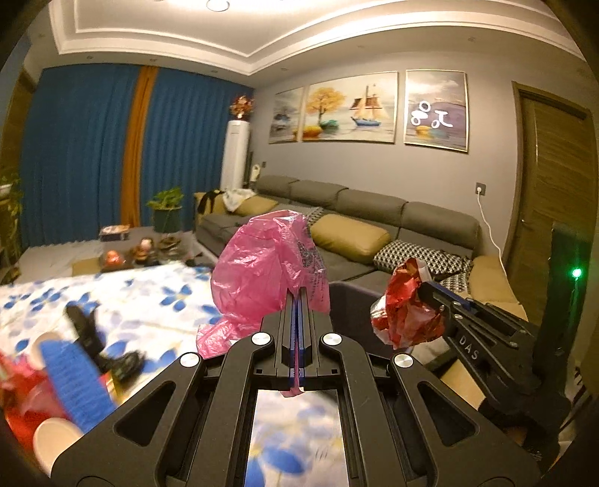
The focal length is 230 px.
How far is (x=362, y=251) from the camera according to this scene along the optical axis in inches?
62.63

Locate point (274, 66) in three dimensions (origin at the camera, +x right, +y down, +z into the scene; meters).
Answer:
(-0.302, -2.319, 2.420)

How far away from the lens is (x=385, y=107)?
72.41 inches

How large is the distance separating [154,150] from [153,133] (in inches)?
9.96

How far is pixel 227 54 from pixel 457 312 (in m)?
3.591

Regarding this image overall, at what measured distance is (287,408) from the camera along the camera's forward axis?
0.781ft

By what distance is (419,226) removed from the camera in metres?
1.586

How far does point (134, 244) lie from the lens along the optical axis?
4.115ft

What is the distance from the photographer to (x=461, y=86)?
1.255m

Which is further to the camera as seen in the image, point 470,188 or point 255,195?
point 255,195

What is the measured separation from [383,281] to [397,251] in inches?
10.52

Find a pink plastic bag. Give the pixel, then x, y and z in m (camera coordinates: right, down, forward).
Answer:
(262, 277), at (-0.020, 0.023, 0.130)

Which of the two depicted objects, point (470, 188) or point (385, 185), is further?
point (385, 185)

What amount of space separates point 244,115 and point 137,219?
224.7cm

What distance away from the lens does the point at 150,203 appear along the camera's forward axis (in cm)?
119.4

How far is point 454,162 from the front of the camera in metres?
1.479

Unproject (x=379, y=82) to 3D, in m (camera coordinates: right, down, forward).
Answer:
(0.837, -1.587, 1.823)

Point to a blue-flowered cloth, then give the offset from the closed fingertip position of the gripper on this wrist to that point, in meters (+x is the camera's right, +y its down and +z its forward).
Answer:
[150,300], offset (-0.320, 0.100, 0.279)

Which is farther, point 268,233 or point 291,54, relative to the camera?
point 291,54
